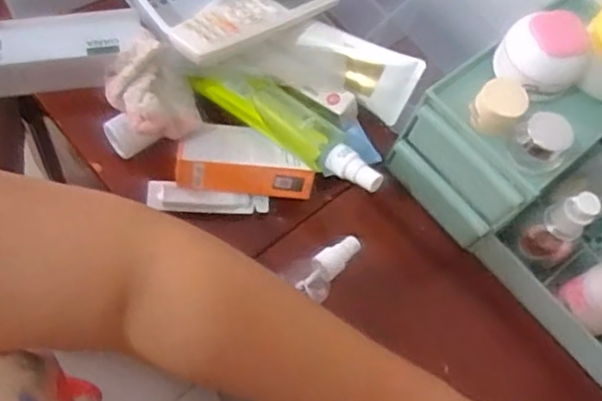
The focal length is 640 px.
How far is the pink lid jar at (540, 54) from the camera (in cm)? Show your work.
Edges: (493, 55), (588, 55)
Real span ~ 6.9 cm
Span in pixels = 588 - 493 = 95 px
Distance from the camera = focal length * real span / span in pixels = 640 * 6.9 / 95 = 46.5 cm
